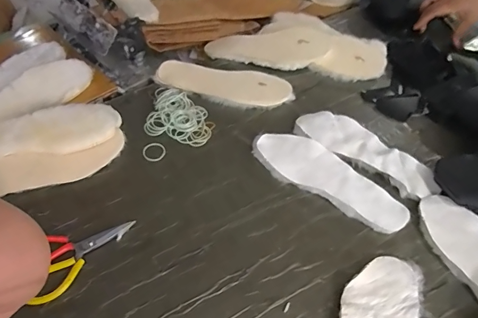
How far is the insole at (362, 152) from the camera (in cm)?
66.9
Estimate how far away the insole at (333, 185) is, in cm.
63.9
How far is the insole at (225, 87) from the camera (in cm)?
76.9
